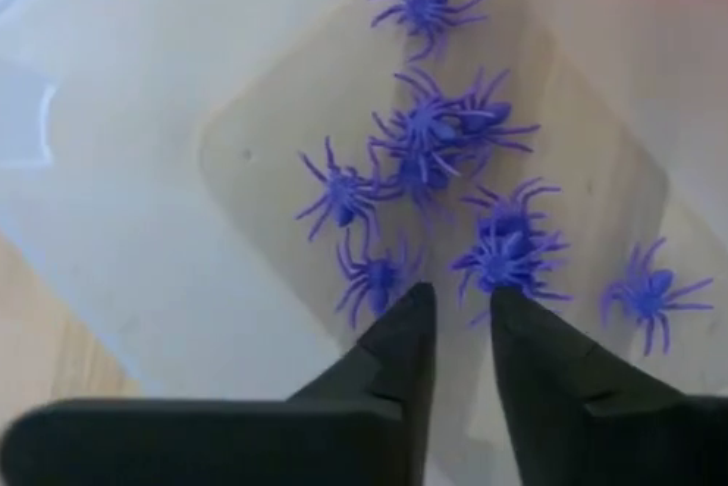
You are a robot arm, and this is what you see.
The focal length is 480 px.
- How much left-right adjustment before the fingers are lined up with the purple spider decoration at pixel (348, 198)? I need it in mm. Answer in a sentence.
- To be in line with the purple spider decoration at pixel (348, 198), the fingertips should slide 33mm left.
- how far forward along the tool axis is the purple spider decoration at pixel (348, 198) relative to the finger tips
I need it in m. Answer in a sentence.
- Only counting the approach direction, the purple spider decoration at pixel (348, 198) is forward of the fingertip plane by 0.040m.
